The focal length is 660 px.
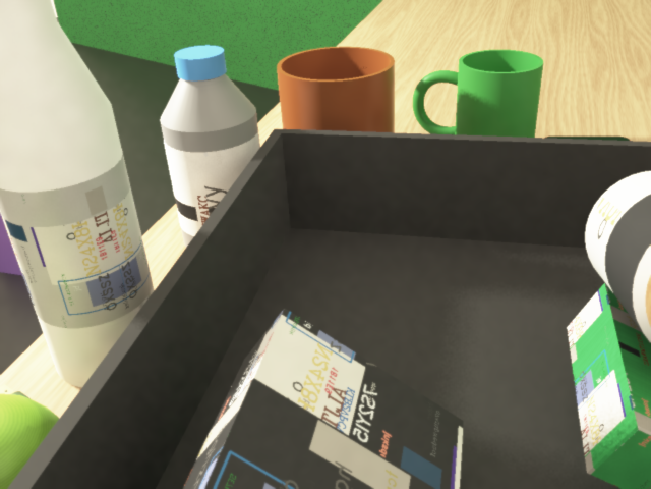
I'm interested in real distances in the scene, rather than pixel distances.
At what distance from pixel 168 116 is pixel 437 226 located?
0.620 ft

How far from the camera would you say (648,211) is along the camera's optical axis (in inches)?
9.99

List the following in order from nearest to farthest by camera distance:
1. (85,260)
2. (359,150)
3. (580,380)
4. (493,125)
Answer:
(580,380) → (85,260) → (359,150) → (493,125)

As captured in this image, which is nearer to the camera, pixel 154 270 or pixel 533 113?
pixel 154 270

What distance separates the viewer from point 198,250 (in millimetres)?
314

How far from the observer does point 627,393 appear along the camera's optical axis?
24.1cm

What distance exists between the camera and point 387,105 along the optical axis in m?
0.480

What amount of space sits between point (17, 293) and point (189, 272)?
1.961m

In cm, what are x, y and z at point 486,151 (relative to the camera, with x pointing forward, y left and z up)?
(41.0, -10.0, 5.8)

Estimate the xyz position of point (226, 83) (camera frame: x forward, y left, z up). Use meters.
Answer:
(0.410, 0.062, 0.100)

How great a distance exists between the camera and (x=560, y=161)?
1.321ft

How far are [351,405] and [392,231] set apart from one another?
22.5 centimetres

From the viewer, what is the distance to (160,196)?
2.569 metres

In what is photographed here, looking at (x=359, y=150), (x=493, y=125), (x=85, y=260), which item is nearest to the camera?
(x=85, y=260)

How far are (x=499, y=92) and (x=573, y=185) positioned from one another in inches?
4.83

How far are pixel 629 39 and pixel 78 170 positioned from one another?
773 millimetres

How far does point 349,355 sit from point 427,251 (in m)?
0.188

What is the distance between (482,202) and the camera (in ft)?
1.405

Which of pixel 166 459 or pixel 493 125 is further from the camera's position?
pixel 493 125

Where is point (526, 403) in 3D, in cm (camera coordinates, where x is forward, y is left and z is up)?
(31.7, -9.6, -7.6)

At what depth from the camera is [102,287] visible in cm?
31.8

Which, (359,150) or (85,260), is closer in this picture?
(85,260)

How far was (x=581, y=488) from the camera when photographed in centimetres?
27.5
